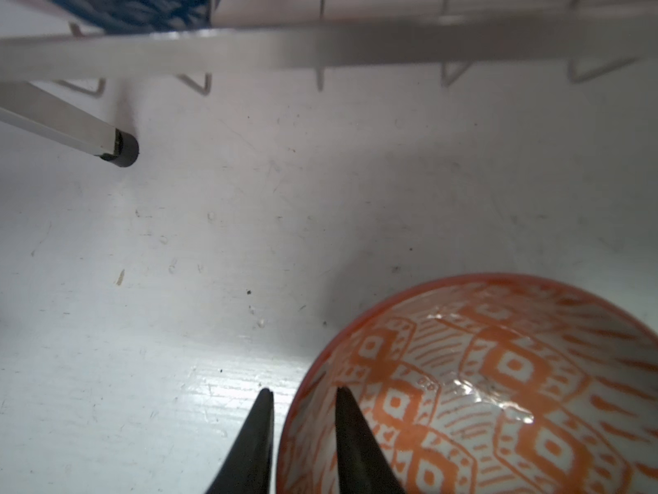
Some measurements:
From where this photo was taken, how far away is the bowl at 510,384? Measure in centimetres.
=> 10.9 centimetres
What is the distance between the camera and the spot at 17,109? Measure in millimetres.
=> 80 millimetres
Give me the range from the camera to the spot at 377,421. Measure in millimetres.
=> 113 millimetres
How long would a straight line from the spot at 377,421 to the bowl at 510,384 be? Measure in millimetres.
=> 51 millimetres
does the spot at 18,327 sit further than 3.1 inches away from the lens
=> yep
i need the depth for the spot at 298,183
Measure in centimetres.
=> 12.9 centimetres
